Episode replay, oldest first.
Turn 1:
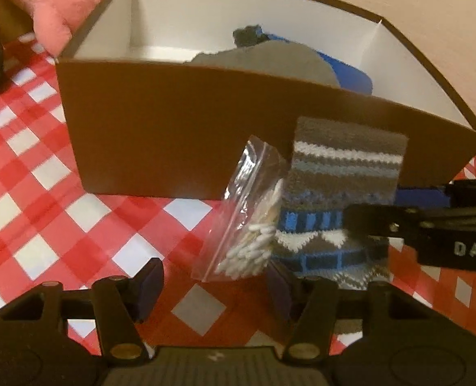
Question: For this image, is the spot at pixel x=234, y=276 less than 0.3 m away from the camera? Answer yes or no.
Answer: yes

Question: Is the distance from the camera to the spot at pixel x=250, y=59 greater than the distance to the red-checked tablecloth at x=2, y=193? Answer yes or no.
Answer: yes

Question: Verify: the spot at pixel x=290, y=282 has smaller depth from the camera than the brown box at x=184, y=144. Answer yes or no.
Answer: yes

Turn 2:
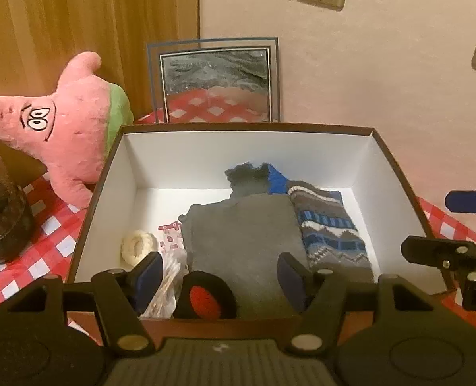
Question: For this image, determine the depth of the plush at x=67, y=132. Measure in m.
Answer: The z-distance from the camera to the plush at x=67, y=132 is 0.338 m.

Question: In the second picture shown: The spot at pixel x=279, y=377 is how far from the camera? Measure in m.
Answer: The estimated depth of the spot at pixel x=279, y=377 from the camera is 0.051 m.

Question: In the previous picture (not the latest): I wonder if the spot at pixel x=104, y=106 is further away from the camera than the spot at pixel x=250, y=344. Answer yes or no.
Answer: no

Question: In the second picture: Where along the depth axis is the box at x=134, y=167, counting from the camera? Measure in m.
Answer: Along the camera's viewing axis, the box at x=134, y=167 is 0.399 m out.

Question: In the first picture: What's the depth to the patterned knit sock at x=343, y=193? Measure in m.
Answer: Relative to the camera, the patterned knit sock at x=343, y=193 sits at a depth of 0.183 m.

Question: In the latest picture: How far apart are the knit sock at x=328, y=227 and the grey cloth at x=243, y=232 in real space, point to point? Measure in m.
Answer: The straight-line distance between the knit sock at x=328, y=227 and the grey cloth at x=243, y=232 is 0.094 m.

